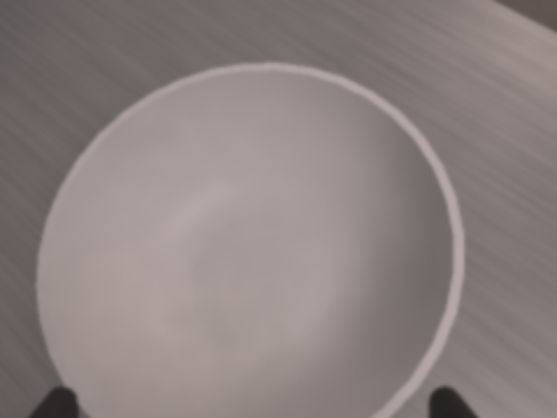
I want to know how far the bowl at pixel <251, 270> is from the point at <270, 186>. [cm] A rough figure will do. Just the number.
3
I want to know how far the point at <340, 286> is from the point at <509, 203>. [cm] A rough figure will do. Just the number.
7
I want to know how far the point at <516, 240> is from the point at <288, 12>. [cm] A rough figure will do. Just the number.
14
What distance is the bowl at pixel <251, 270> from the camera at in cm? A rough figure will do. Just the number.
23
